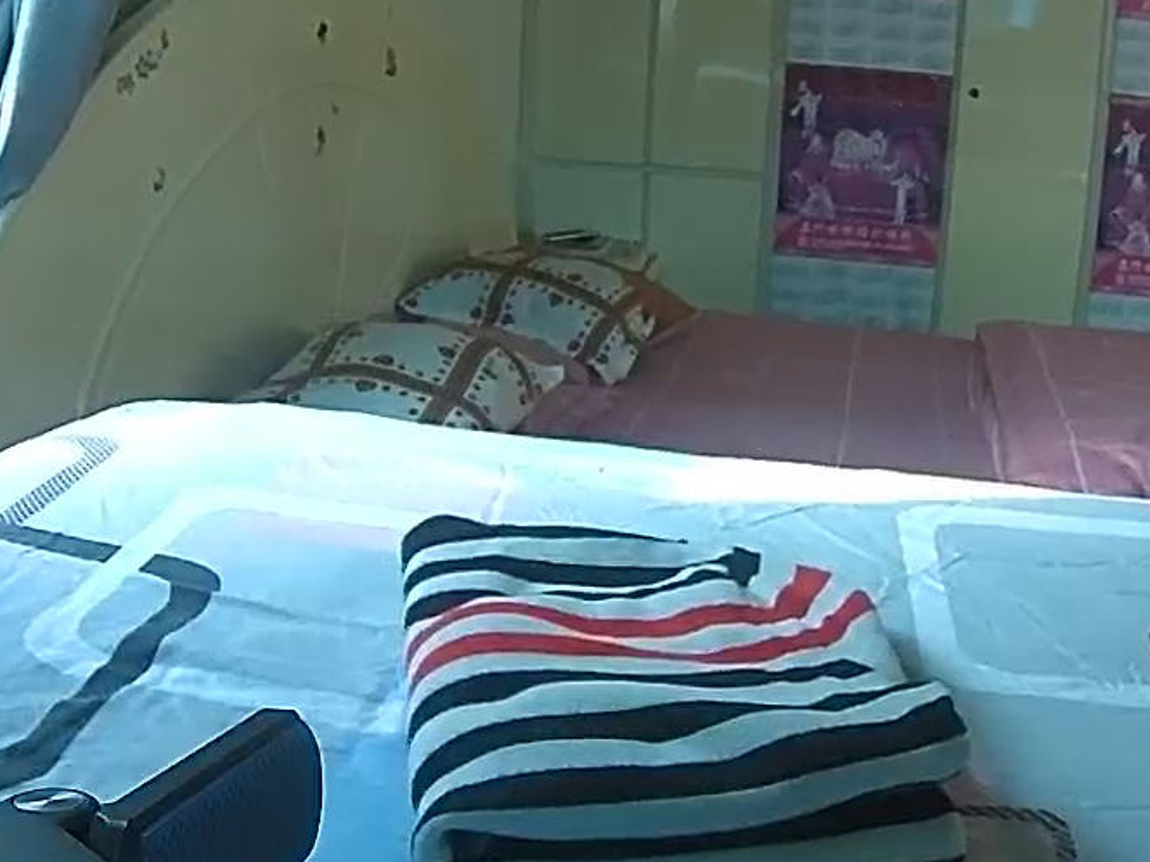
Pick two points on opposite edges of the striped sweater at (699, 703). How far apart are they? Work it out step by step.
True size ≈ 22.4 cm
Edges: (410, 709), (950, 698)
Size in pixels = √((950 - 410)² + (709 - 698)²) = 540 px
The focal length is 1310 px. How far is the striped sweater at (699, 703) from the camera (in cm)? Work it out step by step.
Depth = focal length × true size / size in pixels = 1310 × 22.4 / 540 = 54.3 cm
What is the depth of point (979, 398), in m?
2.129
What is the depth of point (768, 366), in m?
2.269
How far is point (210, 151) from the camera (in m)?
1.509
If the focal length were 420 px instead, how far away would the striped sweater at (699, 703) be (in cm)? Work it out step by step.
Depth = focal length × true size / size in pixels = 420 × 22.4 / 540 = 17.4 cm
